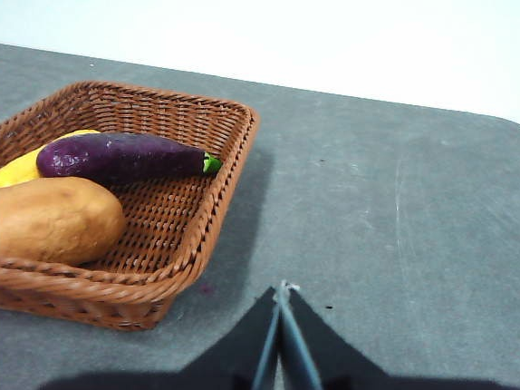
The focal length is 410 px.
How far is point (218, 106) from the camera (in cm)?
41.2
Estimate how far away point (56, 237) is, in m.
0.230
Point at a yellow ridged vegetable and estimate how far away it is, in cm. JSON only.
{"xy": [21, 170], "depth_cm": 26.9}
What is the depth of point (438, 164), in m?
0.525
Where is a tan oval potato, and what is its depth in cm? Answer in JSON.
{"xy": [63, 219], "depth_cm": 23.2}
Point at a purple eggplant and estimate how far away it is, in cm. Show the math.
Pixel: (110, 159)
Opposite edges: (128, 133), (128, 182)
Size in the image = 182 - 133 = 49 px
Real size ≈ 3.7 cm
Depth = focal length · real size / size in the image = 410 · 3.7 / 49 = 31.0 cm
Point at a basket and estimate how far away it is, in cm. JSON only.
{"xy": [126, 290], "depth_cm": 19.7}
